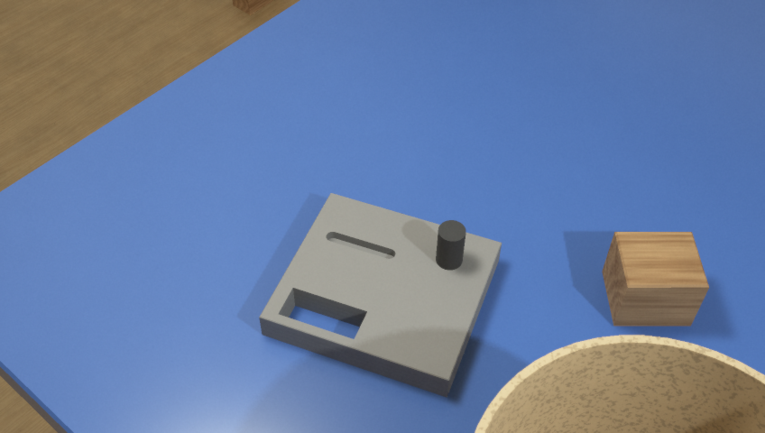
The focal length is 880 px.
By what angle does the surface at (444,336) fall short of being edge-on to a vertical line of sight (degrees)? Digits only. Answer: 90
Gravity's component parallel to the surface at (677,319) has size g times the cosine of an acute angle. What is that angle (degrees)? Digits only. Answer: 0
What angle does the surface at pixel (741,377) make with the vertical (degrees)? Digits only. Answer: 0
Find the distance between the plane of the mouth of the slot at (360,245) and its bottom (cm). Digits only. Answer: 0.6
